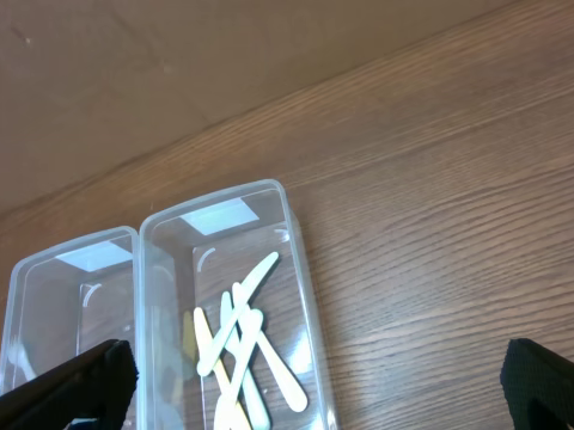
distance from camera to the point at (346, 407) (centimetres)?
42.1
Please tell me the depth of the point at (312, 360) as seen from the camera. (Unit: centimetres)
43.7
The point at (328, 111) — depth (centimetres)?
57.2
